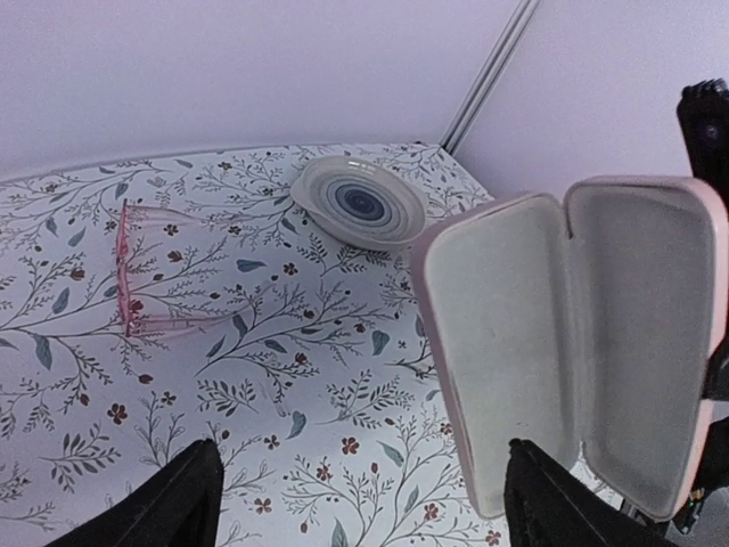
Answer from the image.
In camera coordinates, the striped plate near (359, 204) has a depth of 532 millimeters.
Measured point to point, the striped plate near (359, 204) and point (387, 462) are 340 millimeters apart.
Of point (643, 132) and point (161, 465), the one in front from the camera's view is point (161, 465).
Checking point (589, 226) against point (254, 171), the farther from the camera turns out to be point (254, 171).
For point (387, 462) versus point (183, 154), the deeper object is point (183, 154).
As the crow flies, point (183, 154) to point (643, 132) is 743 millimeters.
